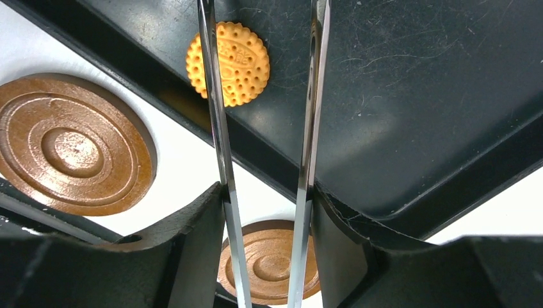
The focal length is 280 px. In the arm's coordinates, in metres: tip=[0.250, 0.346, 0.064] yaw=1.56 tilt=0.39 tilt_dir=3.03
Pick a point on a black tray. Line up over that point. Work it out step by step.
Black tray: at (430, 140)
Spot straight below the gripper: (265, 145)
Gap right in the picture ≈ 0.121 m
Gap up in the picture ≈ -0.001 m
Picture right, in the arm's axes = (cos(yaw), sin(yaw)) = (cos(1.56), sin(1.56)) = (0.011, 1.000)
Picture up, in the arm's axes = (-sin(yaw), cos(yaw)) = (-1.000, 0.011)
Move = gap right × picture right + gap up × picture up = 0.121 × (0.011, 1.000) + (-0.001) × (-1.000, 0.011) = (0.002, 0.121) m
Target = tip + move = (0.250, 0.346) + (0.002, 0.121) = (0.252, 0.467) m
Length of the move = √(0.002² + 0.121²) = 0.121 m
Already lined up (within 0.02 m)? 0.121 ≥ 0.02, so no
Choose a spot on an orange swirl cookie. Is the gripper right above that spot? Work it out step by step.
Orange swirl cookie: at (244, 59)
Spot straight below the gripper: (265, 145)
Gap right in the picture ≈ -0.012 m
Gap up in the picture ≈ 0.059 m
Picture right, in the arm's axes = (cos(yaw), sin(yaw)) = (cos(1.56), sin(1.56)) = (0.011, 1.000)
Picture up, in the arm's axes = (-sin(yaw), cos(yaw)) = (-1.000, 0.011)
Move = gap right × picture right + gap up × picture up = -0.012 × (0.011, 1.000) + 0.059 × (-1.000, 0.011) = (-0.059, -0.011) m
Target = tip + move = (0.250, 0.346) + (-0.059, -0.011) = (0.191, 0.335) m
Length of the move = √((-0.059)² + (-0.011)²) = 0.060 m
Lined up (within 0.02 m)? 0.060 ≥ 0.02, so no
